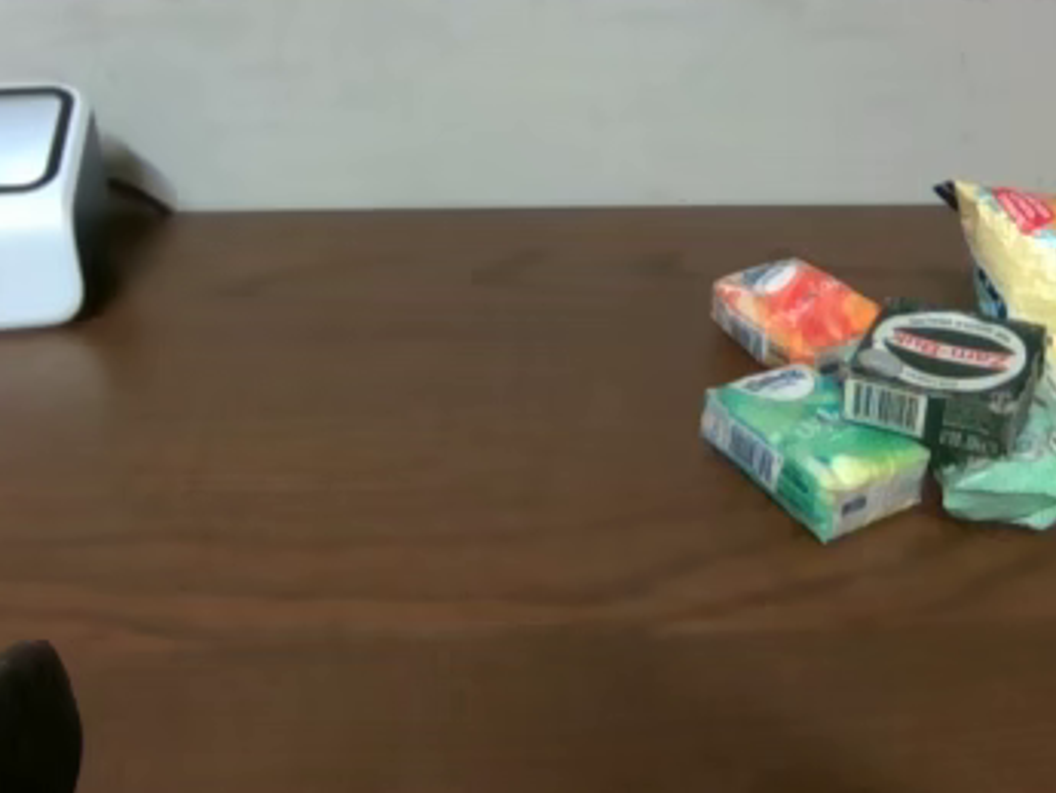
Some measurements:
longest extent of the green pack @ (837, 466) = 3.0in.
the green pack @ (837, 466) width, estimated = 1.6in.
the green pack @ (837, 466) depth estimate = 14.0in.
